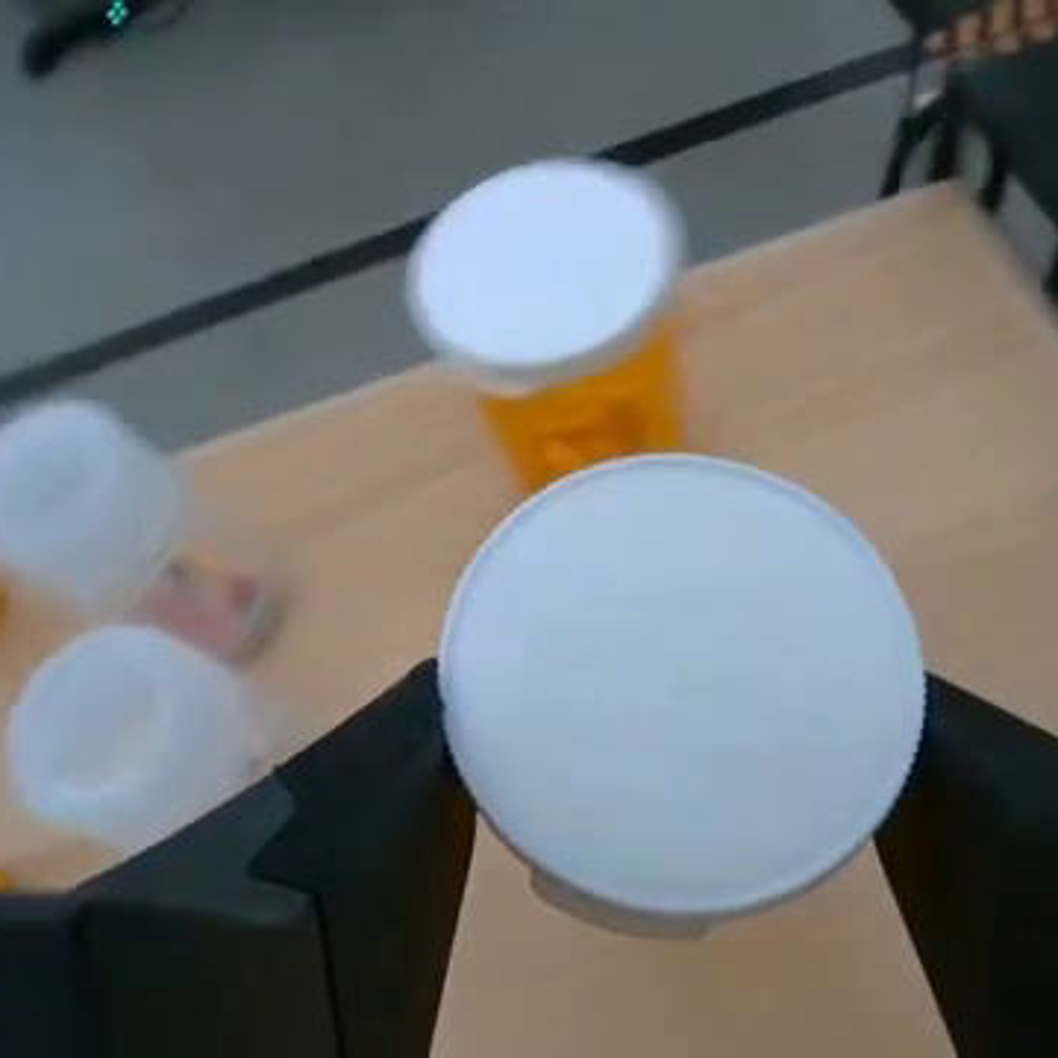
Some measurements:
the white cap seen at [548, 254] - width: 4.5 centimeters
